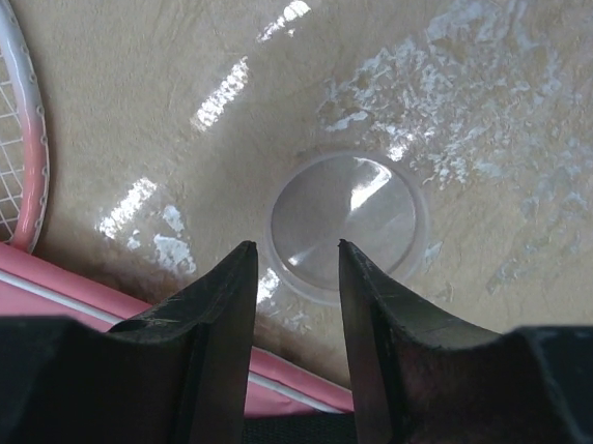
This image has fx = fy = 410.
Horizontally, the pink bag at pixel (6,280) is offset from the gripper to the left.
